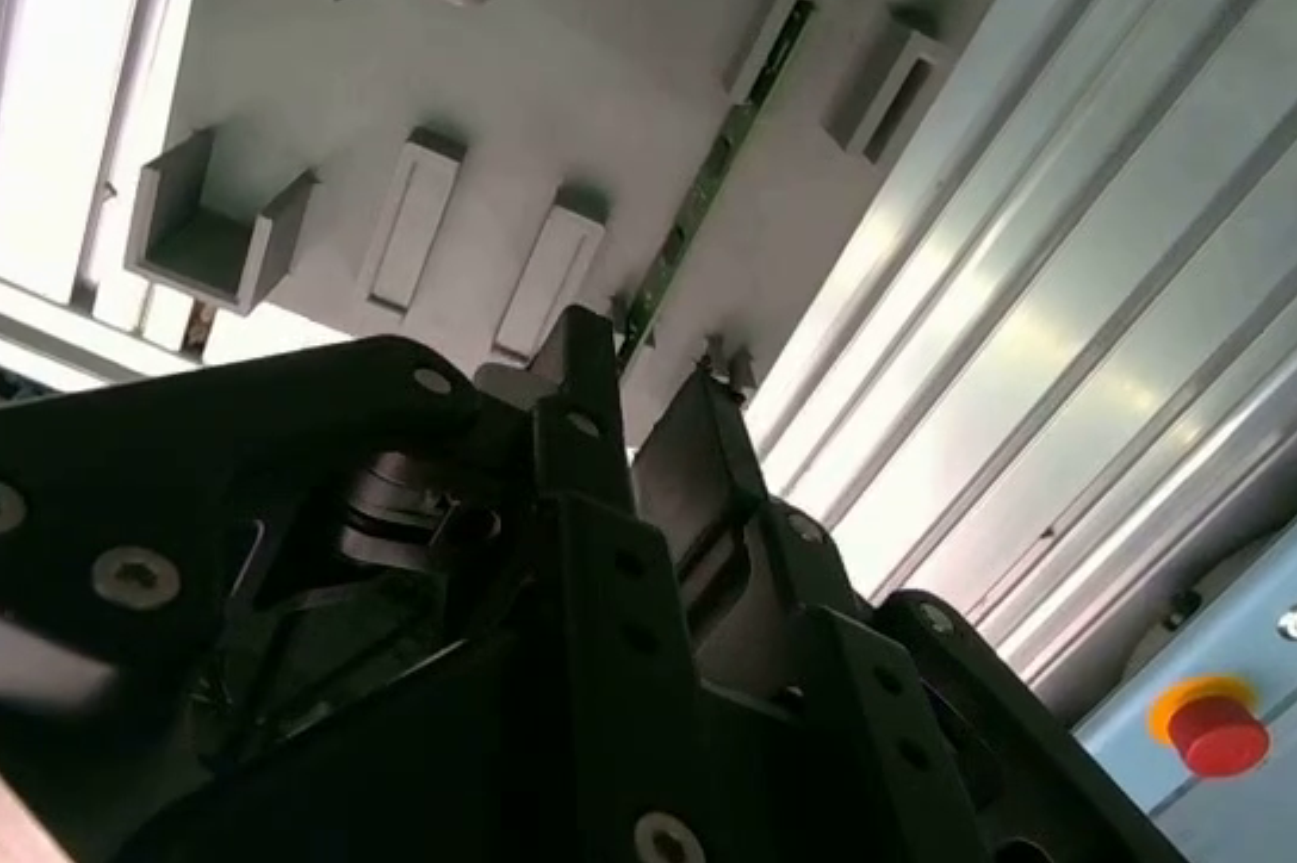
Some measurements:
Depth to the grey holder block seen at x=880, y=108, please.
That's 25.4 centimetres.
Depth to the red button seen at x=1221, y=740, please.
That's 32.8 centimetres.
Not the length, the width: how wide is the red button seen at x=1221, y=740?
Around 2.7 centimetres across.
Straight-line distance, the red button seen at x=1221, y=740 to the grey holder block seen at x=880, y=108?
Roughly 25.4 centimetres in a straight line.
